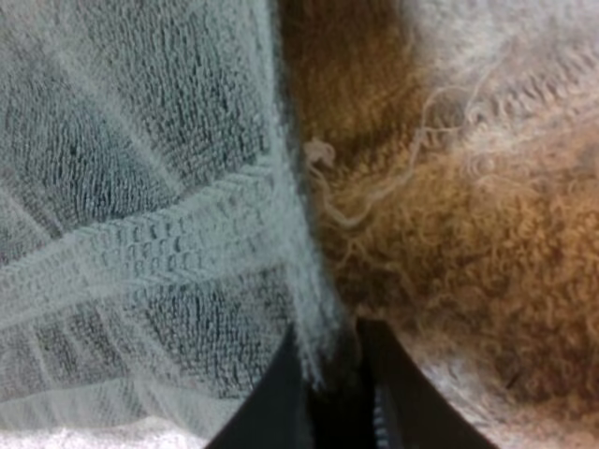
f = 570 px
camera to the point at x=552, y=262 distance pls
A: 75 mm
B: 152 mm
C: 107 mm
D: 216 mm
Answer: C: 107 mm
What's the z-distance of the point at x=483, y=141 from the camera?
A: 68 mm
B: 110 mm
C: 42 mm
Answer: B: 110 mm
What's the distance between the point at x=420, y=279 and the point at x=490, y=405?
A: 15 mm
B: 53 mm
C: 28 mm
Answer: C: 28 mm
What's the z-distance of the point at x=435, y=136 from the camera?
A: 113 mm
B: 80 mm
Answer: A: 113 mm
What depth would a depth sensor at the camera report for the point at x=356, y=51?
A: 337 mm
B: 116 mm
C: 198 mm
D: 576 mm
Answer: B: 116 mm
How far is the point at x=356, y=51 away from the point at x=491, y=287?
A: 28 mm
B: 54 mm
Answer: B: 54 mm
